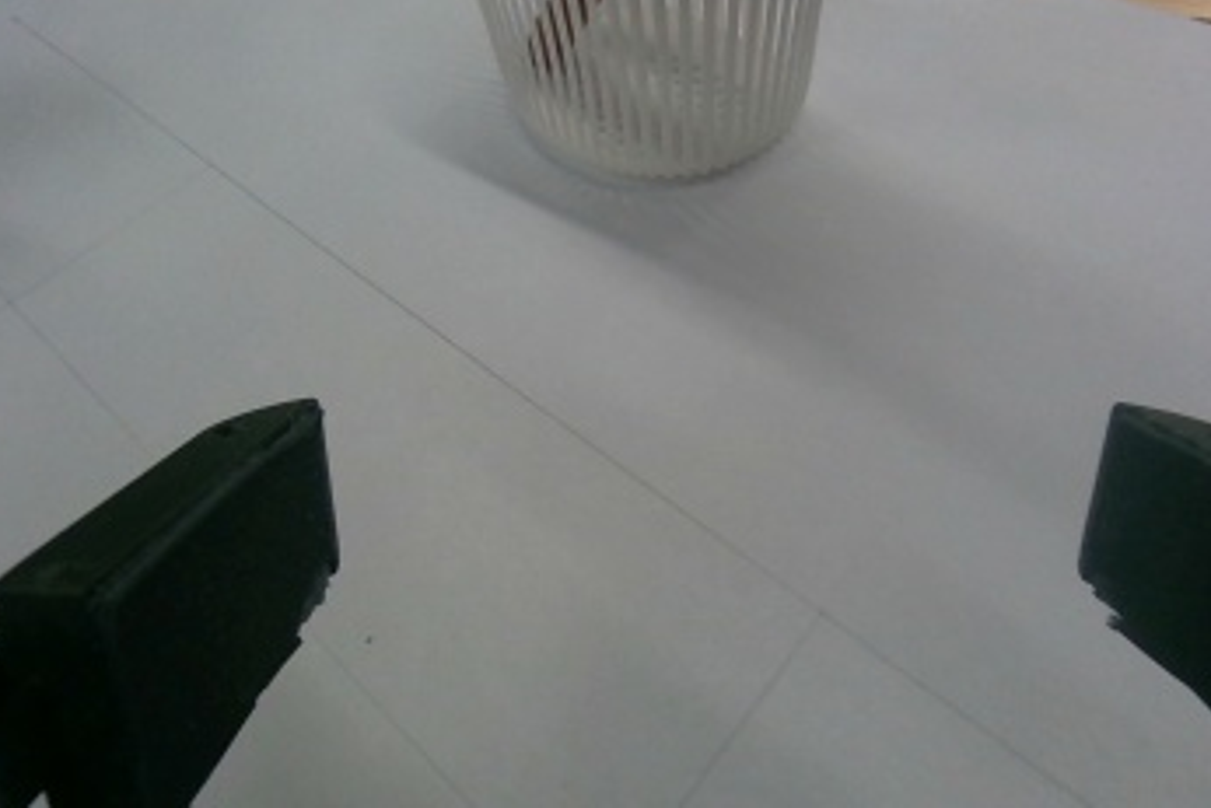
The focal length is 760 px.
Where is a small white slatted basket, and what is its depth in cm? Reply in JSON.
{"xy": [656, 57], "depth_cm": 24.2}
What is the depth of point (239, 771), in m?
0.193
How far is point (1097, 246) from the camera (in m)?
0.258
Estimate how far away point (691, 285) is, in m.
0.265
